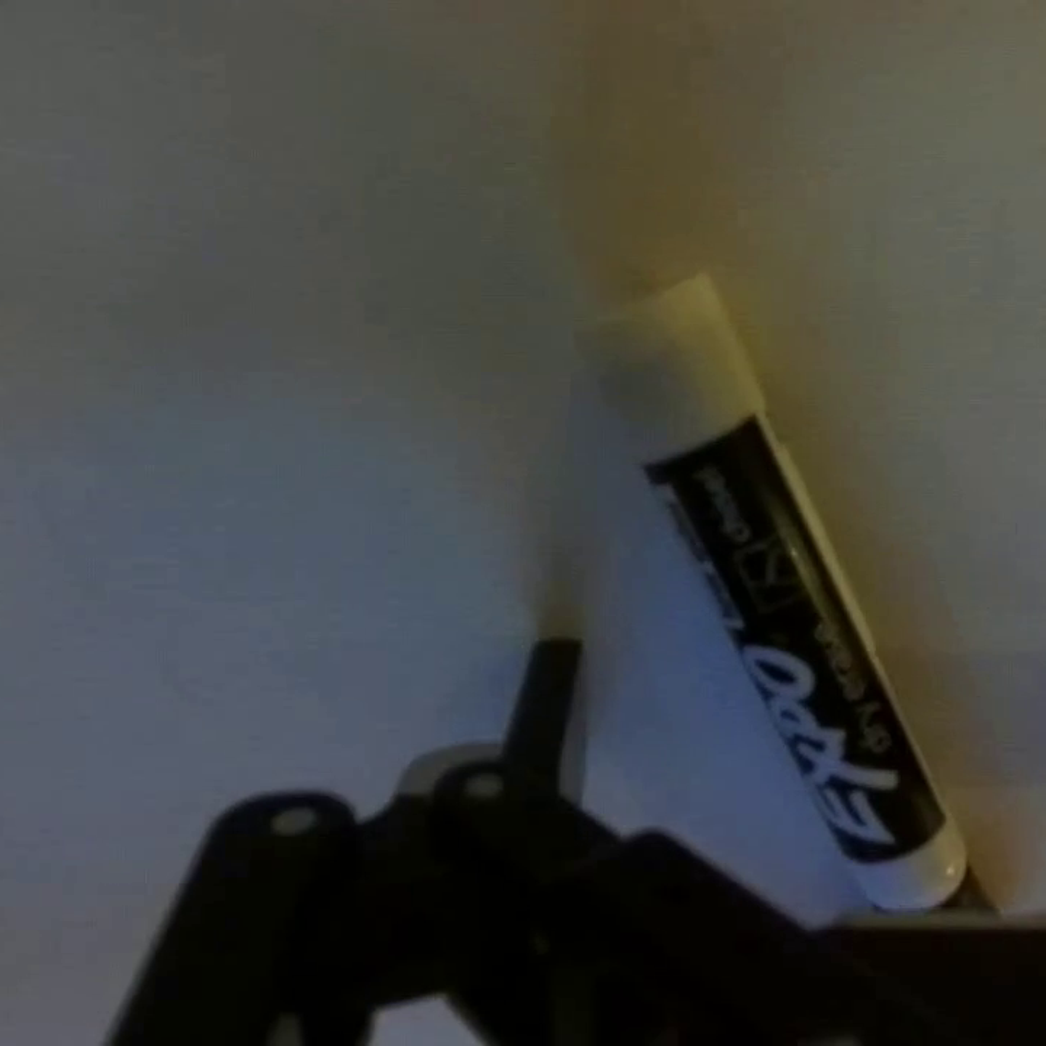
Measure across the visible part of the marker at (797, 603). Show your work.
Physical size ≈ 1.6 cm
Endpoints: (731, 634), (845, 581)
Size in pixels = √((845 − 731)² + (634 − 581)²) = 126 px
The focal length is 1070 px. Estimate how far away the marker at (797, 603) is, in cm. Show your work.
Distance from the camera = focal length × physical size ÷ size in pixels = 1070 × 1.6 ÷ 126 = 13.6 cm
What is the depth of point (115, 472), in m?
0.153
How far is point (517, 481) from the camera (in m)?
0.151
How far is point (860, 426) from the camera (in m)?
0.147
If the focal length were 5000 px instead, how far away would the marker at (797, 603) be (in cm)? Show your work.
Distance from the camera = focal length × physical size ÷ size in pixels = 5000 × 1.6 ÷ 126 = 63.5 cm
